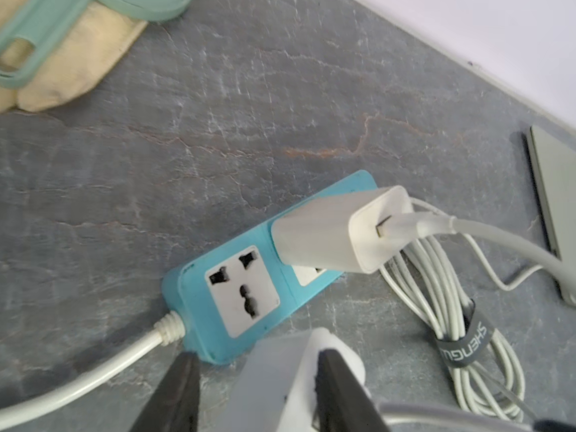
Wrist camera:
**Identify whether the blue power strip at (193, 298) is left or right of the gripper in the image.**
left

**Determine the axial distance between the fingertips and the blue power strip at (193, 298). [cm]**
6.0 centimetres

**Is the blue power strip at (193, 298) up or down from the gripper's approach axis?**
down

